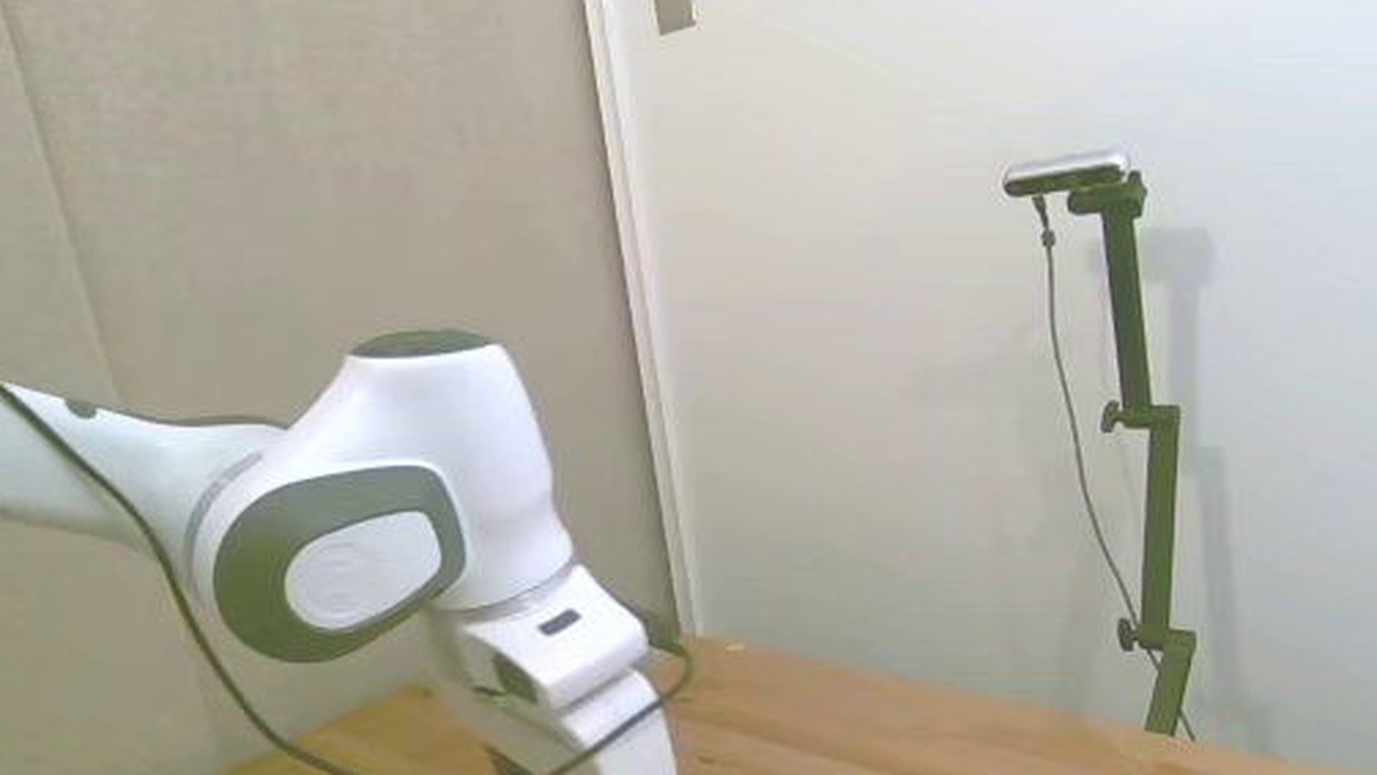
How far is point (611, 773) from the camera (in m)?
0.530
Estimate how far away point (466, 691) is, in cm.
64.1
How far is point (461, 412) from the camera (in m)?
0.506
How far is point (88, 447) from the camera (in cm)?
50.7
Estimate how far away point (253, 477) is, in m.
0.478
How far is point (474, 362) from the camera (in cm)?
51.2
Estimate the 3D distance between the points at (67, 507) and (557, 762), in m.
0.270
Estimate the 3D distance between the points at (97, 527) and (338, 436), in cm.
14.0
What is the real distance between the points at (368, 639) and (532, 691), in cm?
8.4
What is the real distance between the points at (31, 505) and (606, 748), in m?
0.289
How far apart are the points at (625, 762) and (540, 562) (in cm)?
10.9
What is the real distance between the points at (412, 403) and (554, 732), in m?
0.192
